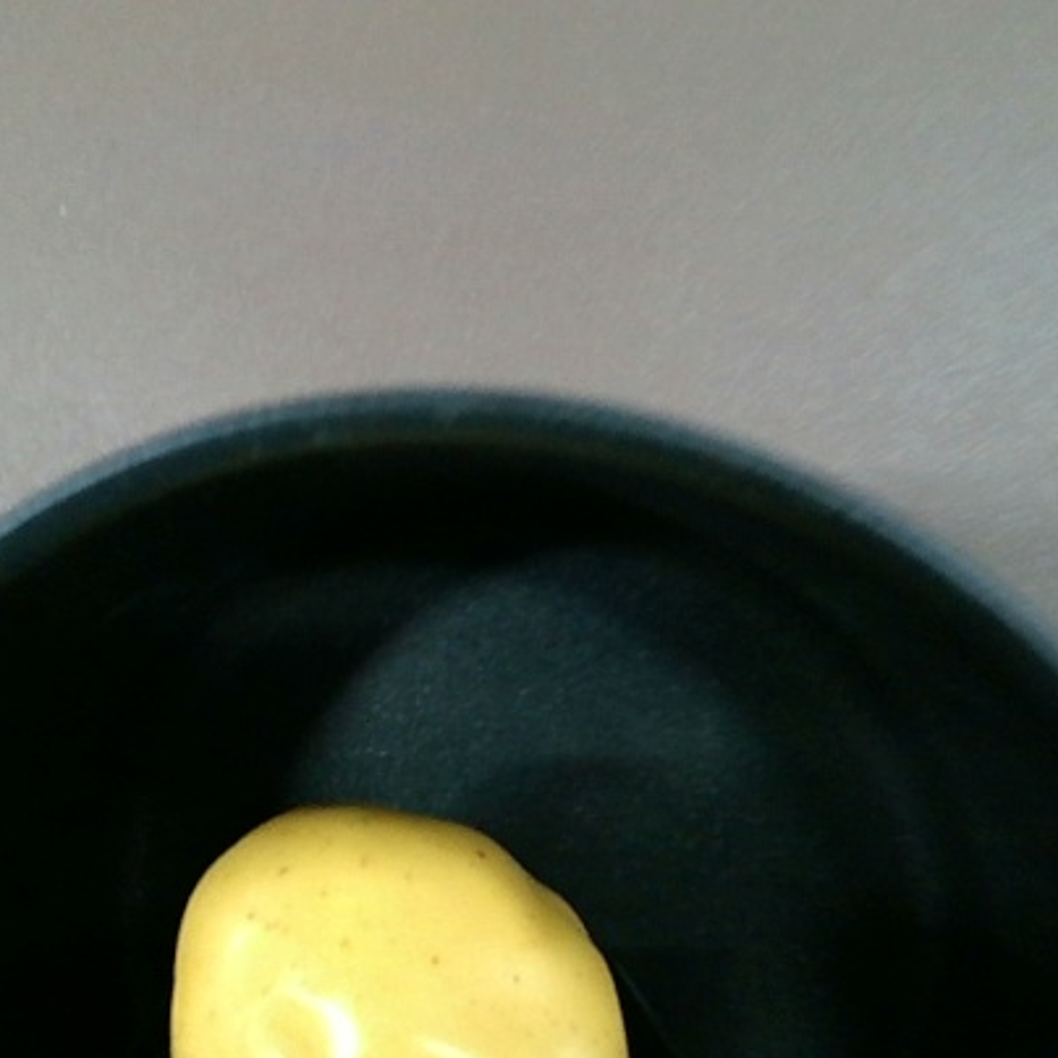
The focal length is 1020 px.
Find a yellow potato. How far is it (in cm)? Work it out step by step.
Position in the image: (401, 1035)
Endpoints: (171, 1031), (624, 1031)
Apparent span = 624 - 171 = 453 px
Actual span: about 5.3 cm
Distance = focal length * actual span / apparent span = 1020 * 5.3 / 453 = 11.9 cm
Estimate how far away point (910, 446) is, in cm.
16.7
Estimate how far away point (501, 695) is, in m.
0.180
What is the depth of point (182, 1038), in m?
0.118
